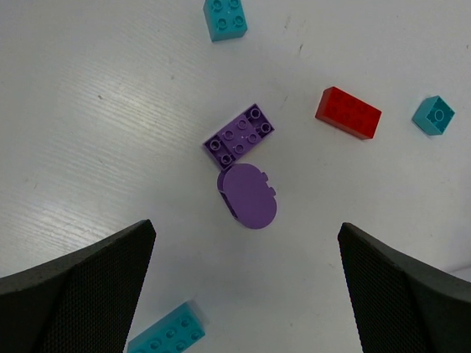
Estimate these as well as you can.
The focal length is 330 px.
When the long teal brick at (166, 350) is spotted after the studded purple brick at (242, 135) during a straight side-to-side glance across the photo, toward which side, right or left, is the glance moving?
Left.
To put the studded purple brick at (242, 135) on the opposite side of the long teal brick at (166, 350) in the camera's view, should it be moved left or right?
Left.
